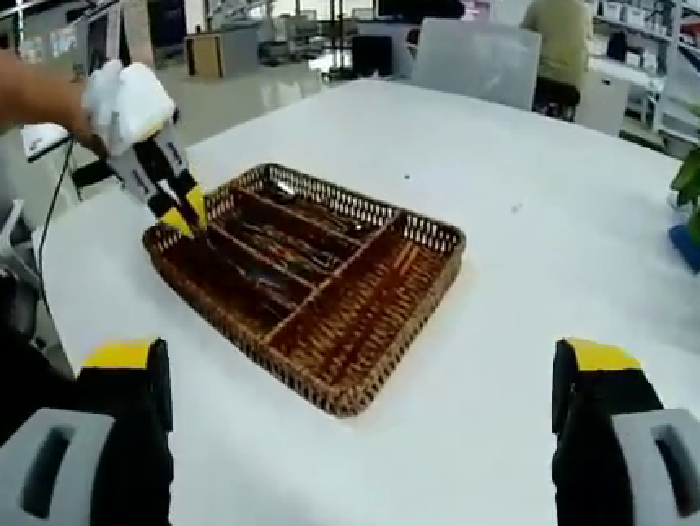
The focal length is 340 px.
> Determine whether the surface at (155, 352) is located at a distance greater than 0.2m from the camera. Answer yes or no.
no
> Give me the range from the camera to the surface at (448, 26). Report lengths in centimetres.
97.0cm
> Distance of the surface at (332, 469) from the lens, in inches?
9.8in
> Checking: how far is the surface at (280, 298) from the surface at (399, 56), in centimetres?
439.8cm
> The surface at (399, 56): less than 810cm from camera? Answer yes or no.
yes
